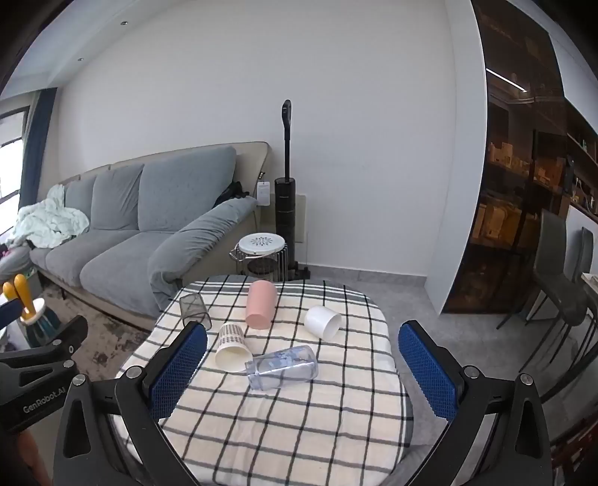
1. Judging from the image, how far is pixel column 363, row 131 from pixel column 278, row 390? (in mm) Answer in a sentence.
In the real scene, pixel column 363, row 131 and pixel column 278, row 390 are separated by 1366 millimeters, point to point.
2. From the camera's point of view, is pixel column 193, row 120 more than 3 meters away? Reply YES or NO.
NO
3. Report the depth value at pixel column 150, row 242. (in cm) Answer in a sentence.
Pixel column 150, row 242 has a depth from the camera of 113.6 centimeters.
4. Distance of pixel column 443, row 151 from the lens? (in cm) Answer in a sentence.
Along the camera's viewing axis, pixel column 443, row 151 is 115.1 centimeters out.
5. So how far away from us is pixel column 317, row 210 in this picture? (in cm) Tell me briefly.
Pixel column 317, row 210 sits 148.5 centimeters from the camera.
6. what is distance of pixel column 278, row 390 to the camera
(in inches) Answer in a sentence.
Pixel column 278, row 390 has a depth from the camera of 15.1 inches.
